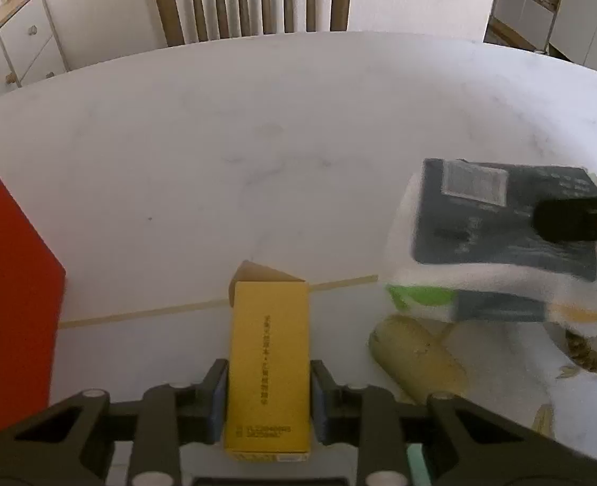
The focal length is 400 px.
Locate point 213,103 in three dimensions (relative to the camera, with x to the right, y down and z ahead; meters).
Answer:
(-0.063, -0.108, 0.287)

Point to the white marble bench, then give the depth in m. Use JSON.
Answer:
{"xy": [280, 124], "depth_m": 0.270}

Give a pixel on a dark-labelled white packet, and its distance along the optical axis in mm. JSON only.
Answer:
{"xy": [499, 227], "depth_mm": 145}

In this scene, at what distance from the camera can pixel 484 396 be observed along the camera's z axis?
0.520ft

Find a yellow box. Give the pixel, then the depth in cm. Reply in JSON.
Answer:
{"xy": [267, 366], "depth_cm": 13.0}

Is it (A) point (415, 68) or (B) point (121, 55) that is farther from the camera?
(B) point (121, 55)

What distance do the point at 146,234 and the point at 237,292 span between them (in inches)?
3.70

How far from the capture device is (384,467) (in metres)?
0.061

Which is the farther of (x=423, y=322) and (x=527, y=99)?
(x=527, y=99)

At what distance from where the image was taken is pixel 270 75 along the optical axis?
0.312m

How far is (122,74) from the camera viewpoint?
0.325 meters

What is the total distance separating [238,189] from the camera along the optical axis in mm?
232

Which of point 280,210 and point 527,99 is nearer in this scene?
point 280,210

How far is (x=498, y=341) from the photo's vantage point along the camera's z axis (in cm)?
17.5

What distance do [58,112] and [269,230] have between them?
0.793 ft

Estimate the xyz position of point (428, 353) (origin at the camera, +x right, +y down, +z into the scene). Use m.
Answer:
(0.055, 0.045, 0.156)

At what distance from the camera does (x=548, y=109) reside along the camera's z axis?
31.3 cm

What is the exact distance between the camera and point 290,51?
340mm

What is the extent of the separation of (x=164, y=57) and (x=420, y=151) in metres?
0.254

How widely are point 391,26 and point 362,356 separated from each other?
1097 mm
